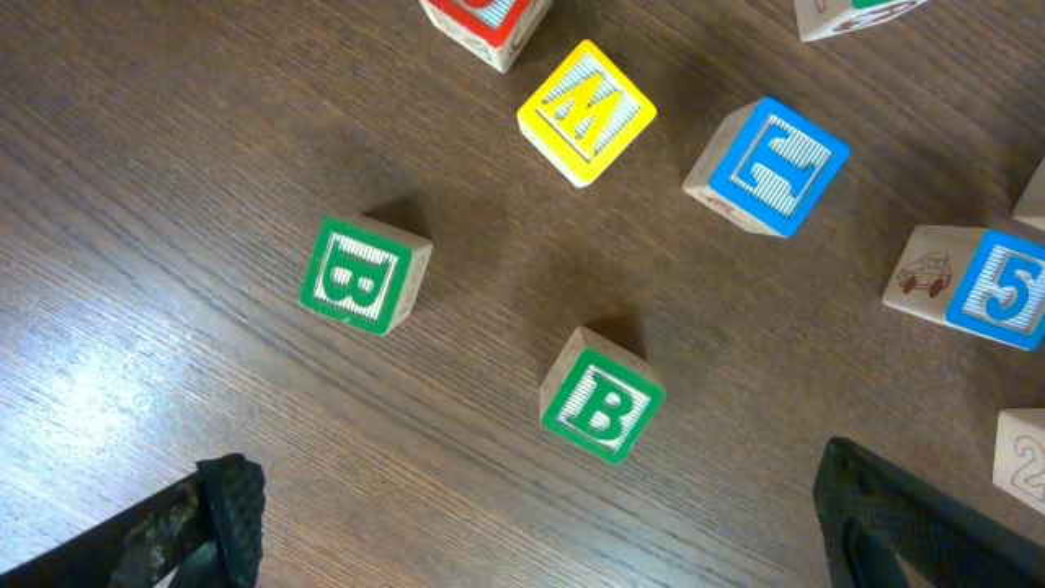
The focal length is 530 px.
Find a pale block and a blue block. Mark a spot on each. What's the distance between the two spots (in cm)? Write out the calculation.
Pale block: pixel (1021, 423), depth ≈ 18.4 cm
Blue block: pixel (996, 309), depth ≈ 15.6 cm
Gap in the image plane ≈ 5.3 cm
Depth gap = 18.4 − 15.6 = 2.8 cm
Distance = √(gap in the image plane² + depth gap²) = √(5.3² + 2.8²) = 6.0 cm
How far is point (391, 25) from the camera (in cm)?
18.2
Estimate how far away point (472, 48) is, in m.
0.173
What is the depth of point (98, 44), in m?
0.187
